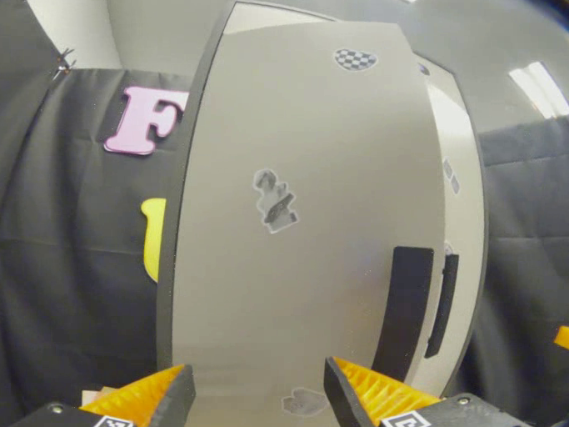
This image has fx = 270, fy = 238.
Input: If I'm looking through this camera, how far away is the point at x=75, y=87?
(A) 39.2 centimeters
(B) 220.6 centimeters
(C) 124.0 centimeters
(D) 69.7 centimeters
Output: D
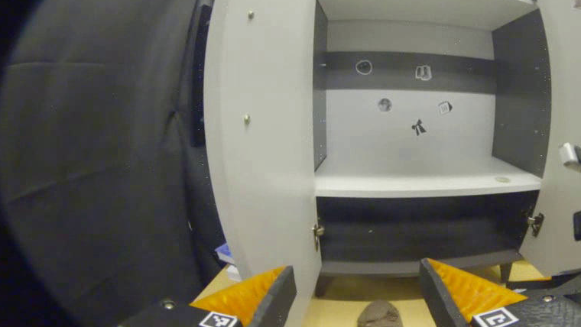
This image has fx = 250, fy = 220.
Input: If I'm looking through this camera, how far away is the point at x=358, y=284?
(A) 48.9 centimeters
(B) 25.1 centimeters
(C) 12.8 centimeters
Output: A
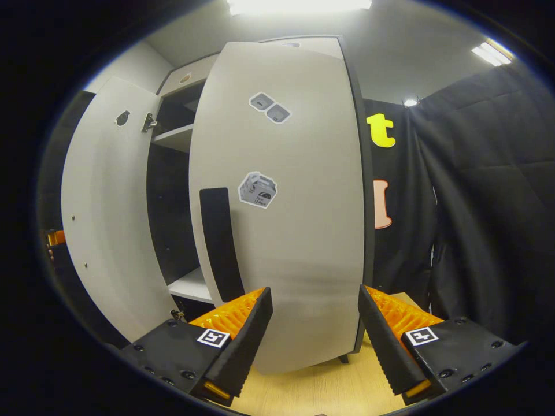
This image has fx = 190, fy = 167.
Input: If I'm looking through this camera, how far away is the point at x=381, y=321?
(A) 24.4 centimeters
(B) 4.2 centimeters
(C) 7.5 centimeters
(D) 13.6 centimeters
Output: C
